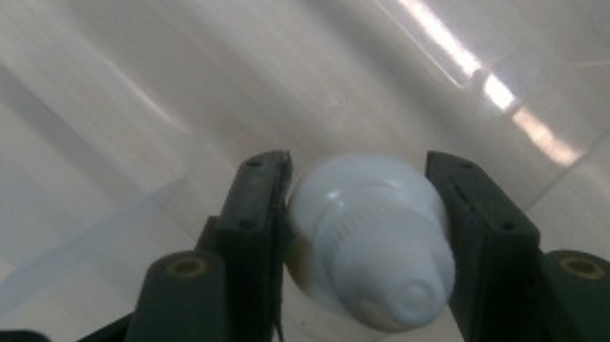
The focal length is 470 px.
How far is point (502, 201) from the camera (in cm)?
8.3
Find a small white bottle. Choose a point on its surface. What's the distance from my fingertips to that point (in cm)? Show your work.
Where the fingertips would meet: at (347, 193), depth ≈ 11.2 cm
Small white bottle: at (371, 262), depth ≈ 7.0 cm
Ahead = object depth − fingertip depth = 7.0 − 11.2 = -4.2 cm
Right of the fingertips ≈ 0.0 cm
Down from the fingertips ≈ 0.7 cm
Total distance = √(ahead² + right² + down²) = √((-4.2)² + 0.0² + 0.7²) = 4.3 cm
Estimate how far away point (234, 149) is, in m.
0.165
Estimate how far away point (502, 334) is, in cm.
7.6
